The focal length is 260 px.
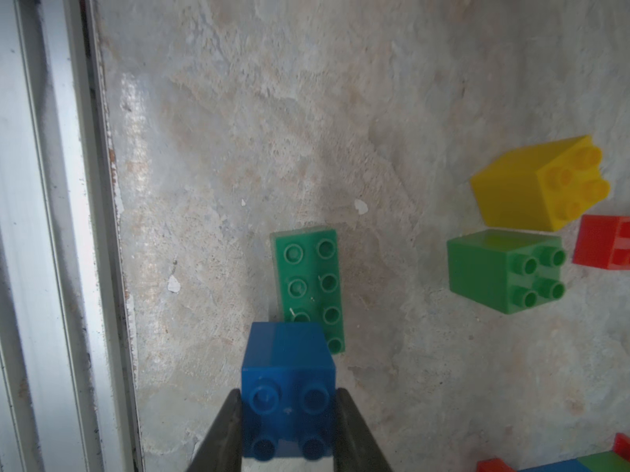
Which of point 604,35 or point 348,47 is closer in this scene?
point 348,47

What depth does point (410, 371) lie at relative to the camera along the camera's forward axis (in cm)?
18.0

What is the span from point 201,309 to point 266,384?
2.90 inches

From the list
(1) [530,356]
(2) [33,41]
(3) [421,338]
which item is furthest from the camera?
(1) [530,356]

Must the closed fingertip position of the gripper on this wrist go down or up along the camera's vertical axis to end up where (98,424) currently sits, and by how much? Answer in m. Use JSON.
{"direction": "down", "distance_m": 0.043}

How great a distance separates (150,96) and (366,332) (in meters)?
0.168

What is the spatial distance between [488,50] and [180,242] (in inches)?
7.70

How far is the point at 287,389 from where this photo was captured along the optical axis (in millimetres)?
85

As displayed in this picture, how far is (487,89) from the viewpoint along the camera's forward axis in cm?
16.6

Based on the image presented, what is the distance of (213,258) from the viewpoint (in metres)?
0.137

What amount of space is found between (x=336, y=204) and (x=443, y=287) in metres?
0.088

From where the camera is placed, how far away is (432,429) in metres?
0.192

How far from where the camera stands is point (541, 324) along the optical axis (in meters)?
0.204

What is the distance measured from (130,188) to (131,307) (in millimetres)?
58

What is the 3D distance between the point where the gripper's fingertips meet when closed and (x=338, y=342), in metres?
0.052

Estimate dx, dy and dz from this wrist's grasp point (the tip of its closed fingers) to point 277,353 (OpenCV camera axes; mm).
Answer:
(-5, -14, 2)

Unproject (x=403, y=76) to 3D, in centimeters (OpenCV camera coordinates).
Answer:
(4.6, -8.0, 15.1)

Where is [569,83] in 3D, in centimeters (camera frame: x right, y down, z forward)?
(15.2, -8.5, 18.0)

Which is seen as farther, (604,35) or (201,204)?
(604,35)

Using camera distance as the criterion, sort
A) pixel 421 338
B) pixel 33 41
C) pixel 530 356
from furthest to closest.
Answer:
1. pixel 530 356
2. pixel 421 338
3. pixel 33 41

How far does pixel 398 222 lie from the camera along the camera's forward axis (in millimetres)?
163

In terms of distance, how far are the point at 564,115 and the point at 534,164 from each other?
0.069 metres

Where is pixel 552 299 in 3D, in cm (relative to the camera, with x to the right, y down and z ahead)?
(11.9, 3.0, 14.6)

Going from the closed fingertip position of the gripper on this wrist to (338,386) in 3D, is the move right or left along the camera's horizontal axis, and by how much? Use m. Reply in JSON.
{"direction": "right", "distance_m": 0.023}

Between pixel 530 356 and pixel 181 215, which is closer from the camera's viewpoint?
pixel 181 215

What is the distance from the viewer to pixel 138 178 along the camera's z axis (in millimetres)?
123

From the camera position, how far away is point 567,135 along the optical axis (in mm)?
186
